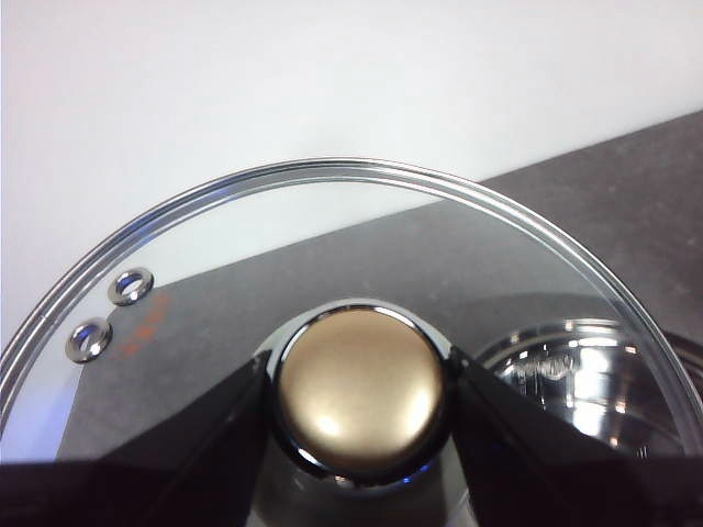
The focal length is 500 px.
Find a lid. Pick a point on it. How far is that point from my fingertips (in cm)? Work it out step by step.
Where the fingertips would meet: at (359, 364), depth ≈ 13.3 cm
Lid: at (245, 262), depth ≈ 72.9 cm
Forward = object depth − fingertip depth = 72.9 − 13.3 = 59.6 cm
Right of the fingertips ≈ -16.7 cm
Down from the fingertips ≈ -2.9 cm
Straight-line distance = √(forward² + right² + down²) = √(59.6² + (-16.7)² + (-2.9)²) = 62.0 cm
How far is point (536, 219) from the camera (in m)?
0.201
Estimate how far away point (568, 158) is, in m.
0.857
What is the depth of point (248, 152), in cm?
74.5
